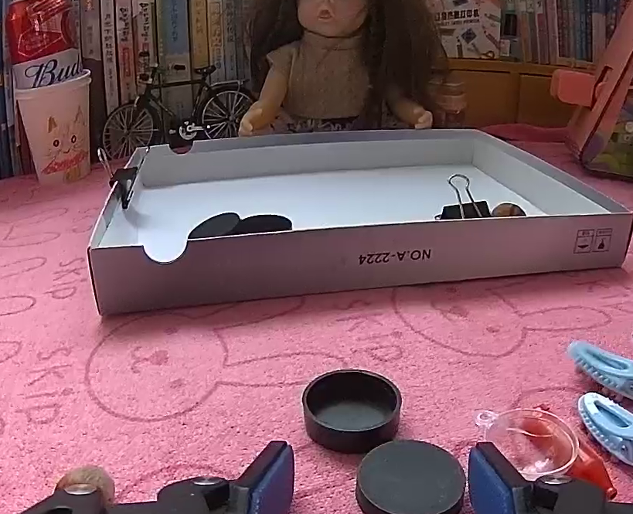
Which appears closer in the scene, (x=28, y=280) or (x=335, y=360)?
(x=335, y=360)

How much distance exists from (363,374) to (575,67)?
68.8cm

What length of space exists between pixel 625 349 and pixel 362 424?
140mm

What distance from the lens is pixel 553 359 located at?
0.776 feet

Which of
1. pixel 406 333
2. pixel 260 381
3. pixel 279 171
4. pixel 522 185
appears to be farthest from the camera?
pixel 279 171

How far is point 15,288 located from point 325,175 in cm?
27.3

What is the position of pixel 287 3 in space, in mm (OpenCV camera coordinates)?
(-32, -244, 519)

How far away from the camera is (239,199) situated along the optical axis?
1.418 feet

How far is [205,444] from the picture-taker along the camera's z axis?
19.2 centimetres

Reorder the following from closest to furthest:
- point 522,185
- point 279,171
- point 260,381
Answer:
point 260,381, point 522,185, point 279,171

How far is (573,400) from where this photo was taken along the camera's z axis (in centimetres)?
20.8

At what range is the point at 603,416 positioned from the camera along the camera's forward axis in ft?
0.609

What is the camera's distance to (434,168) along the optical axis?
51.2 cm

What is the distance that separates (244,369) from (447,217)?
189mm

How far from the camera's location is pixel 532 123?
67.7cm

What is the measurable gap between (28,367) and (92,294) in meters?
0.070

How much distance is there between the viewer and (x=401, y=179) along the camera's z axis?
0.479 m

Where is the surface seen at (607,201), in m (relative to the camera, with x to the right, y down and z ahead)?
(0.185, -0.039, 0.337)

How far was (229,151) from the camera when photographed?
1.589 ft

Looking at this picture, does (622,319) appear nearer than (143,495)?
No

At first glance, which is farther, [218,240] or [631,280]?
[631,280]

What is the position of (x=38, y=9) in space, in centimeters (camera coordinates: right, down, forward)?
(-25.6, -22.7, 44.6)

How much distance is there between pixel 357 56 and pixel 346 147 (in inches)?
4.08
